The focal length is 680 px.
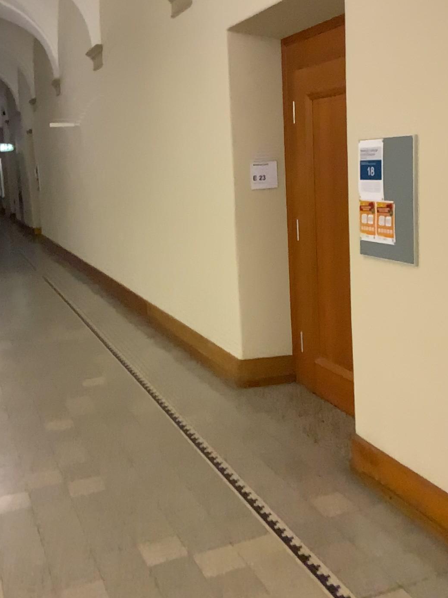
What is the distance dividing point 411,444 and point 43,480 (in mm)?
2027

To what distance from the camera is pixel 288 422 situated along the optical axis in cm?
465

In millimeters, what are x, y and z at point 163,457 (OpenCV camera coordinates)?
(-363, 941, 4169)

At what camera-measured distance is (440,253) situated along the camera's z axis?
9.79 ft

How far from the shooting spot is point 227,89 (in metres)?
4.80

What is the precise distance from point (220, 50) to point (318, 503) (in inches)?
123

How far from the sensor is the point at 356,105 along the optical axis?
10.9 feet

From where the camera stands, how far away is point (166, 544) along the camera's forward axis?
10.7ft

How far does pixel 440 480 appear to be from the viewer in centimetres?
320

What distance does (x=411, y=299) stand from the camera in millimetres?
3234

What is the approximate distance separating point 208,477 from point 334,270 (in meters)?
1.62

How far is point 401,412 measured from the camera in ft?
11.2

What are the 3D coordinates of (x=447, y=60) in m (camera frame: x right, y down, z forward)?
(0.92, -0.98, 2.76)

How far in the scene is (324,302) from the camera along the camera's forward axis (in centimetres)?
481

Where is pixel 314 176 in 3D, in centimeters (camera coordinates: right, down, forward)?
(63, -85, 472)

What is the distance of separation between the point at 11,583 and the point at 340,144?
3.07 metres

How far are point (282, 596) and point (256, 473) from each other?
107 centimetres
